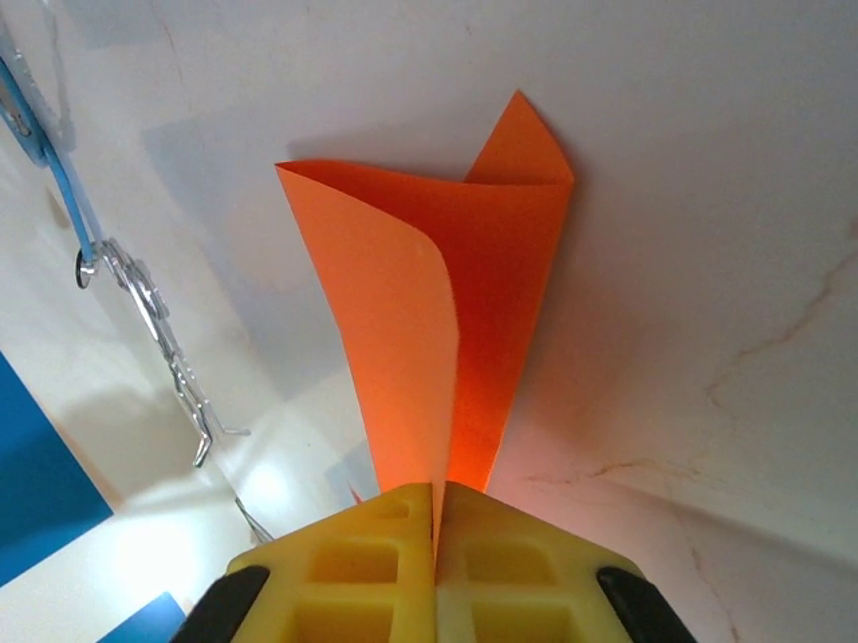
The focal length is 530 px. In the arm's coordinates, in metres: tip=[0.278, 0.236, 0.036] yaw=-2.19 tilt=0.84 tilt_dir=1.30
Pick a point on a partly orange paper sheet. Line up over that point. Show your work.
Partly orange paper sheet: pixel (433, 267)
Going straight down, the gripper lands at: (525, 429)
Gap right in the image: about -0.022 m
Gap up in the image: about 0.031 m
Image right, in the arm's axes = (cos(yaw), sin(yaw)) = (cos(-2.19), sin(-2.19)) = (-0.580, -0.814)
Image up, in the arm's axes = (-sin(yaw), cos(yaw)) = (0.814, -0.580)
Move = gap right * image right + gap up * image up = -0.022 * (-0.580, -0.814) + 0.031 * (0.814, -0.580) = (0.038, 0.000) m
Goal = tip + move = (0.278, 0.236) + (0.038, 0.000) = (0.316, 0.236) m
Length of the move = sqrt(0.038^2 + 0.000^2) = 0.038 m
Lined up already (within 0.02 m)? 0.038 >= 0.02, so no
